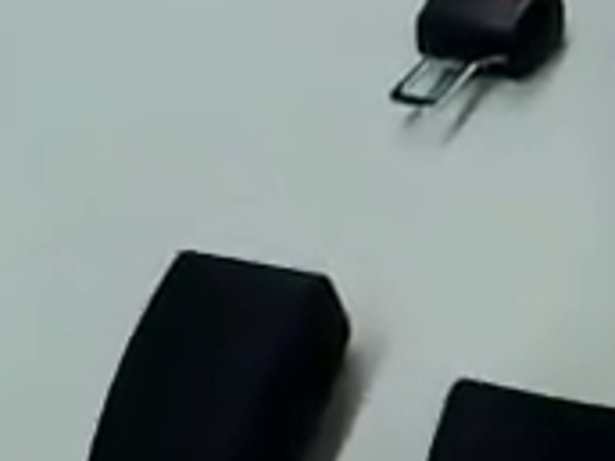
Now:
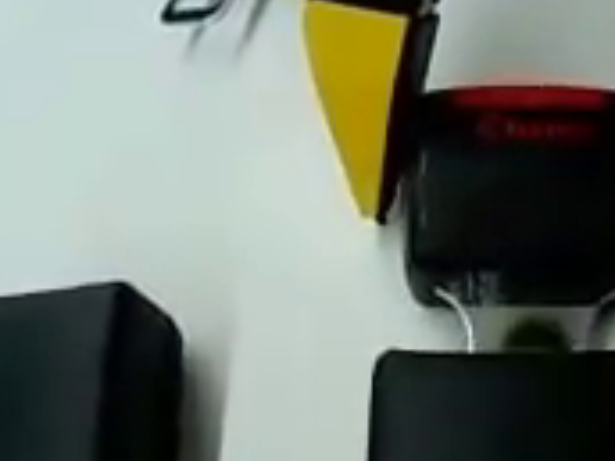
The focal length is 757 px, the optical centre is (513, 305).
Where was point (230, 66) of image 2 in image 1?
[438, 148]
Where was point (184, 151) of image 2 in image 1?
[383, 201]
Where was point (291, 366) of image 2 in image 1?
[425, 379]
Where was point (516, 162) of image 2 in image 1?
moved
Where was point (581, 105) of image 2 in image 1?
moved
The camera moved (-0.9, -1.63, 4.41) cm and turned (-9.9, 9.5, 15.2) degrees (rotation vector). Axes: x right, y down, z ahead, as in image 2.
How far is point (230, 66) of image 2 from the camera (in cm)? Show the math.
In image 1: (438, 148)
Lens distortion: too large to triangulate
Depth by eye ≈ 18.8 cm
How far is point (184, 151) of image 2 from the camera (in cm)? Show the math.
In image 1: (383, 201)
Lens distortion: too large to triangulate
Depth by eye ≈ 17.4 cm
